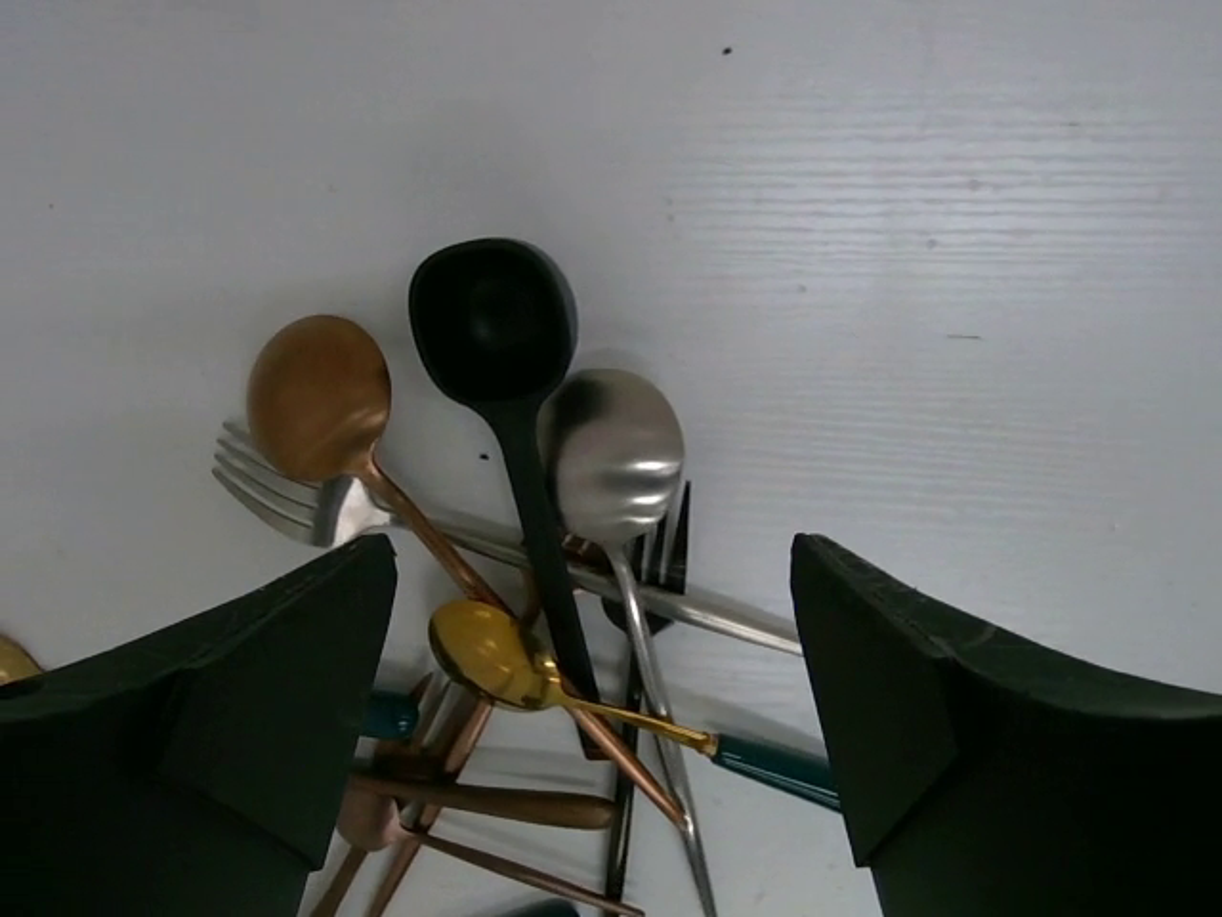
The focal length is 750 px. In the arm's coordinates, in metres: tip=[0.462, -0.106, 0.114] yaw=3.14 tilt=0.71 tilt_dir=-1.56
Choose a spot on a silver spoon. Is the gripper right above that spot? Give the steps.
Silver spoon: at (608, 428)
Going straight down, the gripper lands at: (600, 481)
Gap right in the image: about 0.002 m
Gap up in the image: about 0.015 m
Image right, in the arm's axes = (cos(yaw), sin(yaw)) = (cos(3.14), sin(3.14)) = (-1.000, 0.002)
Image up, in the arm's axes = (-sin(yaw), cos(yaw)) = (-0.002, -1.000)
Move = gap right * image right + gap up * image up = 0.002 * (-1.000, 0.002) + 0.015 * (-0.002, -1.000) = (-0.002, -0.015) m
New position = tip + move = (0.462, -0.106) + (-0.002, -0.015) = (0.460, -0.121) m
Length of the move = sqrt((-0.002)^2 + (-0.015)^2) = 0.015 m
Lined up (within 0.02 m)? 0.015 < 0.02, so yes
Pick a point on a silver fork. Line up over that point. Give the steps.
Silver fork: at (329, 514)
Going straight down, the gripper lands at: (600, 481)
Gap right in the image: about -0.087 m
Gap up in the image: about -0.013 m
Image right, in the arm's axes = (cos(yaw), sin(yaw)) = (cos(3.14), sin(3.14)) = (-1.000, 0.002)
Image up, in the arm's axes = (-sin(yaw), cos(yaw)) = (-0.002, -1.000)
Move = gap right * image right + gap up * image up = -0.087 * (-1.000, 0.002) + (-0.013) * (-0.002, -1.000) = (0.087, 0.013) m
New position = tip + move = (0.462, -0.106) + (0.087, 0.013) = (0.549, -0.093) m
Length of the move = sqrt(0.087^2 + 0.013^2) = 0.088 m
Lined up before moving (within 0.02 m)? 0.088 >= 0.02, so no
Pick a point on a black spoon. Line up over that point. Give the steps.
Black spoon: at (489, 300)
Going straight down, the gripper lands at: (600, 481)
Gap right in the image: about -0.030 m
Gap up in the image: about 0.052 m
Image right, in the arm's axes = (cos(yaw), sin(yaw)) = (cos(3.14), sin(3.14)) = (-1.000, 0.002)
Image up, in the arm's axes = (-sin(yaw), cos(yaw)) = (-0.002, -1.000)
Move = gap right * image right + gap up * image up = -0.030 * (-1.000, 0.002) + 0.052 * (-0.002, -1.000) = (0.030, -0.052) m
New position = tip + move = (0.462, -0.106) + (0.030, -0.052) = (0.492, -0.158) m
Length of the move = sqrt(0.030^2 + (-0.052)^2) = 0.060 m
Lined up before moving (within 0.02 m)? 0.060 >= 0.02, so no
